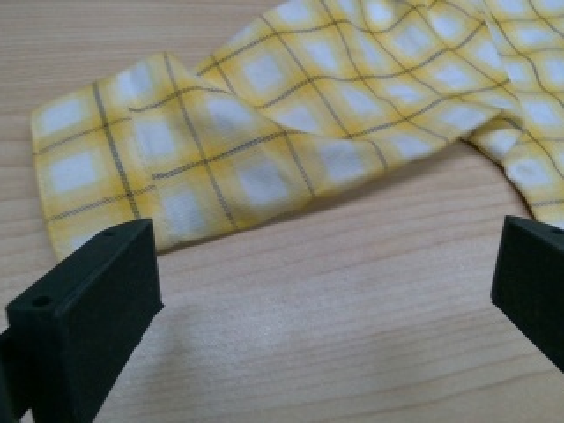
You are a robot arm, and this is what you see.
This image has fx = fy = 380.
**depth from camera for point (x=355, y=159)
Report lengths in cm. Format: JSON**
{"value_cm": 13.9}

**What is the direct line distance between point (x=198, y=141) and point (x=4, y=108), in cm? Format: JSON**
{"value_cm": 8.5}

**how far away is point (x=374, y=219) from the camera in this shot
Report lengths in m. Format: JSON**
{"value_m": 0.144}

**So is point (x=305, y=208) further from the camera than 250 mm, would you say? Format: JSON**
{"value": false}

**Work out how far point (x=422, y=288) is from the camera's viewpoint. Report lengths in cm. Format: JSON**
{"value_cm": 13.2}

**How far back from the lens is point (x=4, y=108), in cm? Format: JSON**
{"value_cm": 15.3}

